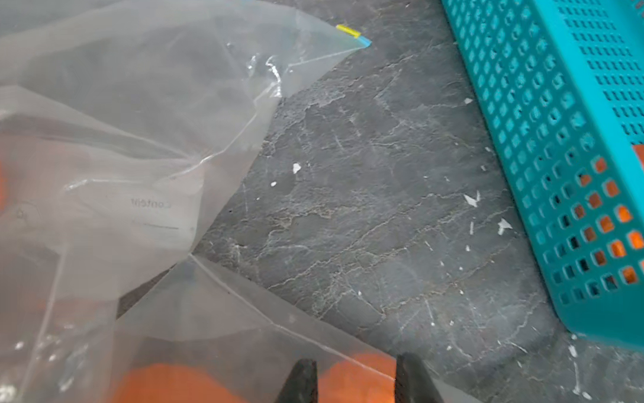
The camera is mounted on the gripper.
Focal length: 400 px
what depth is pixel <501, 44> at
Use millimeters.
~222 millimeters.
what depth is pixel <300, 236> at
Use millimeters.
~220 millimeters.
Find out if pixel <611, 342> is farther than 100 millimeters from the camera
Yes.
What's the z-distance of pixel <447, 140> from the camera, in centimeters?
~25.8 centimeters.
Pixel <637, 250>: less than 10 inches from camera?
Yes.
